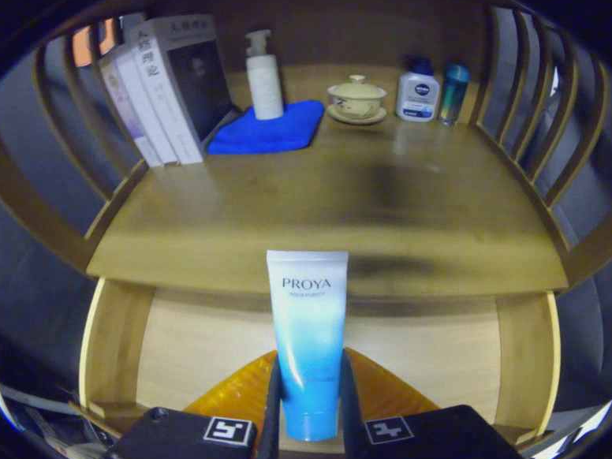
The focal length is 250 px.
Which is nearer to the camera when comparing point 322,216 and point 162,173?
point 322,216

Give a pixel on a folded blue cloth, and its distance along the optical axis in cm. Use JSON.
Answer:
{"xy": [268, 132], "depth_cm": 30.7}

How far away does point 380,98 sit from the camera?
292 mm

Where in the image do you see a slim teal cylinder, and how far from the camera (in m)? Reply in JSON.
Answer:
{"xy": [453, 93], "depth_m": 0.300}

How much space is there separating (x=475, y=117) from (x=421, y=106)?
117 millimetres

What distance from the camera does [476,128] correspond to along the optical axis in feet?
1.08

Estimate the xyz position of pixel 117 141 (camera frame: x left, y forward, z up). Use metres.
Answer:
(0.258, 0.252, 0.147)

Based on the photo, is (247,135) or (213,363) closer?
(213,363)

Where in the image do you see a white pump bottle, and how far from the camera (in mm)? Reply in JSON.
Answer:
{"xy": [264, 76], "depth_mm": 297}

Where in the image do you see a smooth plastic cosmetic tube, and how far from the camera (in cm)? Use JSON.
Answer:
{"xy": [309, 344], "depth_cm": 10.9}

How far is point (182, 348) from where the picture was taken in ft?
0.84

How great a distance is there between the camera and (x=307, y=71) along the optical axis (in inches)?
12.69

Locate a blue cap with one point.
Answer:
[421,68]

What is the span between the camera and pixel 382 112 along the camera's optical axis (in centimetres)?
33.7

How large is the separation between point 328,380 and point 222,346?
203mm

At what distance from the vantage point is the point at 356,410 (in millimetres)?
67

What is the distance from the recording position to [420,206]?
0.737 ft

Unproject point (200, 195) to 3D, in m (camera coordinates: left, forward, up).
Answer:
(0.117, 0.264, 0.045)

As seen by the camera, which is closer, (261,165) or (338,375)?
(338,375)

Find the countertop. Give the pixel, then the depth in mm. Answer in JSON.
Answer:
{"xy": [323, 203], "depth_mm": 237}

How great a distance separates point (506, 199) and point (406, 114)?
216 mm

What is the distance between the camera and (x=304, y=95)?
1.189 ft

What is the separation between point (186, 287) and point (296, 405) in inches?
5.60
